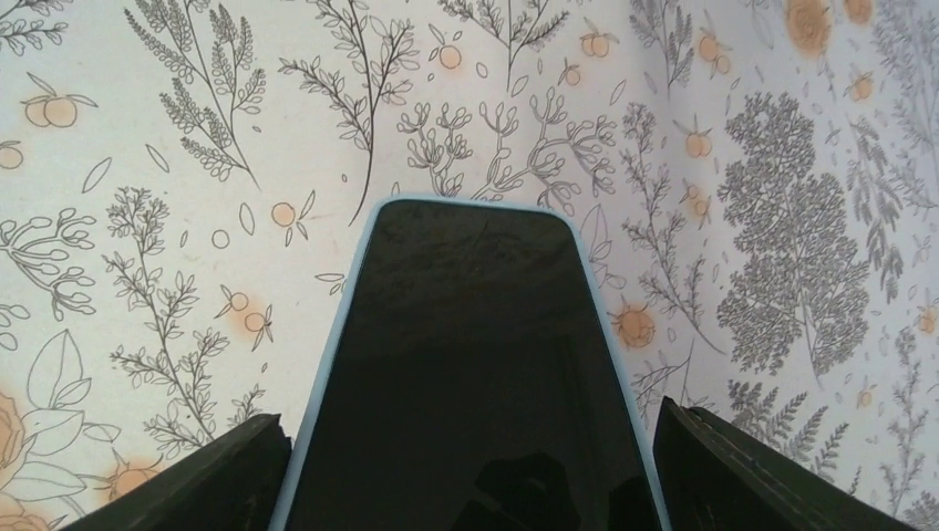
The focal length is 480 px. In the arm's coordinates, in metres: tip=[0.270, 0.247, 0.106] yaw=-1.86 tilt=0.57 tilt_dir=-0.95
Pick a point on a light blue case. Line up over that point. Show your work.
Light blue case: at (471, 365)
Where the gripper would land: (469, 428)
Offset right in the image ≈ 0.006 m
Offset up in the image ≈ 0.010 m
Image right, in the arm's axes = (cos(yaw), sin(yaw)) = (cos(-1.86), sin(-1.86)) = (-0.285, -0.958)
Image up, in the arm's axes = (-sin(yaw), cos(yaw)) = (0.958, -0.285)
Move = offset right · image right + offset up · image up = 0.006 · (-0.285, -0.958) + 0.010 · (0.958, -0.285) = (0.008, -0.009) m
New position = tip + move = (0.270, 0.247) + (0.008, -0.009) = (0.278, 0.238) m
Length of the move = √(0.008² + (-0.009)²) = 0.012 m
Already lined up (within 0.02 m)? 0.012 < 0.02, so yes
